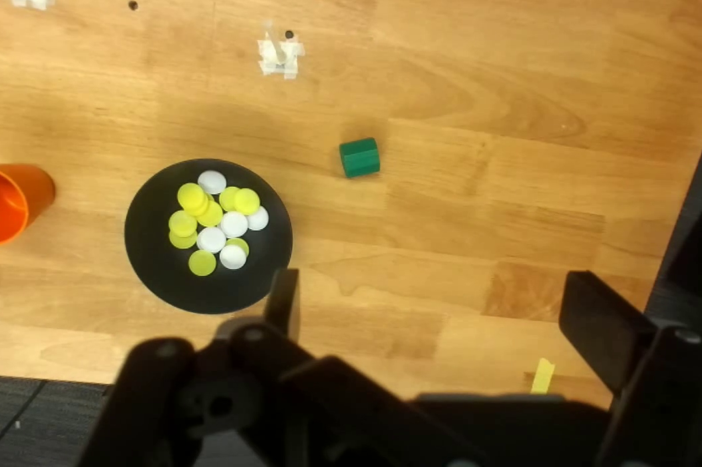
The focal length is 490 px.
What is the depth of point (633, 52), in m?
0.557
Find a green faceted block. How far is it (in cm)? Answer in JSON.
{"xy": [359, 158], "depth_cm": 52.3}
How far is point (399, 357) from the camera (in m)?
0.641
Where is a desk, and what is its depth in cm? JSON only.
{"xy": [507, 213], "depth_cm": 59.8}
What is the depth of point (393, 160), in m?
0.566
